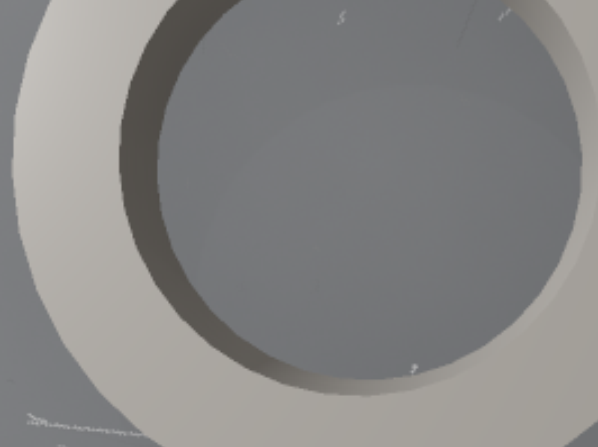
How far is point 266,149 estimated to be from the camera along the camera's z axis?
20.0cm

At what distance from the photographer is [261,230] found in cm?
19.9

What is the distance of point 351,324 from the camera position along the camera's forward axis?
197 millimetres

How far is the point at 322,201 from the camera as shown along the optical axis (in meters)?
0.20

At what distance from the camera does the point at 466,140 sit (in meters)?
0.20
